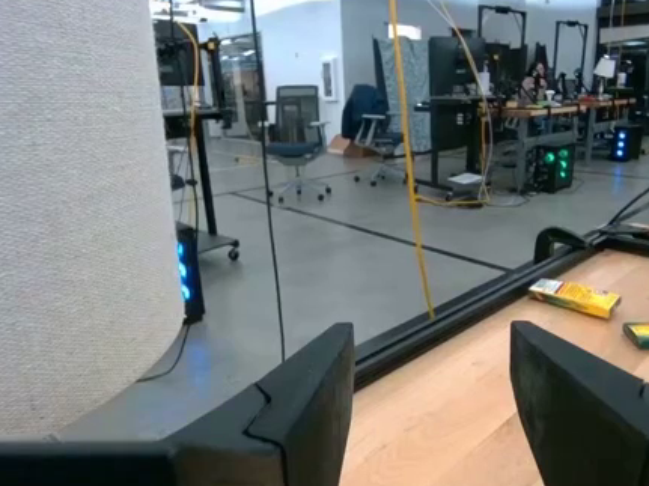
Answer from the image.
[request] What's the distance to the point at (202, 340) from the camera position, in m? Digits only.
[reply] 2.24
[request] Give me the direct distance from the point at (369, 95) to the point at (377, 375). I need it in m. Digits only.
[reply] 5.23
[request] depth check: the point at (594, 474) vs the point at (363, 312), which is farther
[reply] point at (363, 312)
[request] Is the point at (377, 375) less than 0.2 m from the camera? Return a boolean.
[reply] false
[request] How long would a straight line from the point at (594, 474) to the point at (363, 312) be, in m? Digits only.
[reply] 2.37
